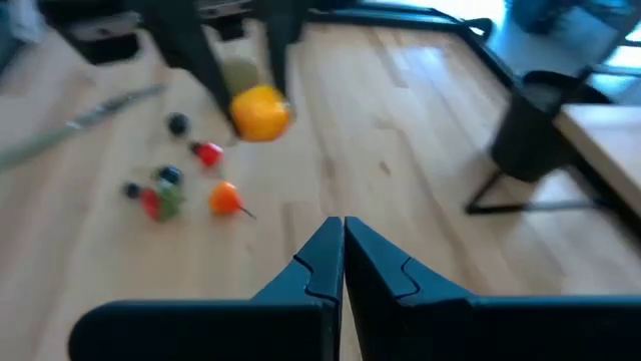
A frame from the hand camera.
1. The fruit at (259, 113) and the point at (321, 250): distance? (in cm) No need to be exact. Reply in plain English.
About 10 cm, straight-line.
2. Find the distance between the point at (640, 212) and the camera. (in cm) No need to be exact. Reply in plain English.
Somewhere near 20 cm.
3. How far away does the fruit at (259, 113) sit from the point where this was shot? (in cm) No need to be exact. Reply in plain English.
Depth: 16 cm.
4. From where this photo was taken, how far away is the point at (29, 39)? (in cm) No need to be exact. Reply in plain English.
The camera is 45 cm from the point at (29, 39).
